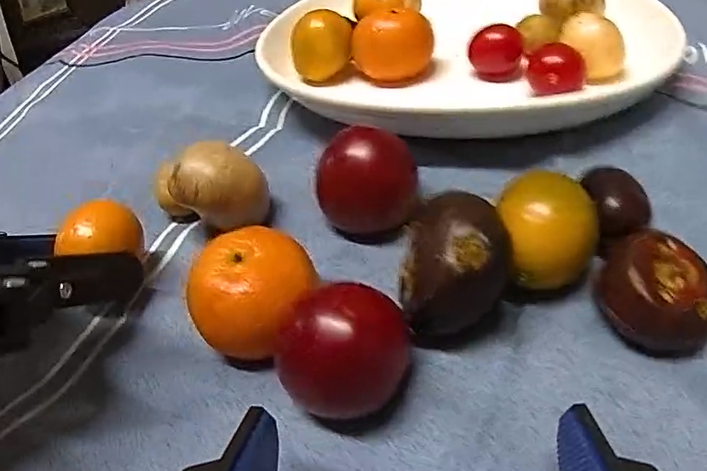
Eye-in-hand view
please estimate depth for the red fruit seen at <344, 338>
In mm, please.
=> roughly 130 mm
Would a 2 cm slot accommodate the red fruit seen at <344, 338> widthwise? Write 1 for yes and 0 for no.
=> 0
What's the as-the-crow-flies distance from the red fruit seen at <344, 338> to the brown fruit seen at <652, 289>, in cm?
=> roughly 9.0 cm
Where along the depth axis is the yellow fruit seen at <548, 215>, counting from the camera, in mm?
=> roughly 156 mm
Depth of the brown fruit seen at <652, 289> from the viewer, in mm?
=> roughly 146 mm
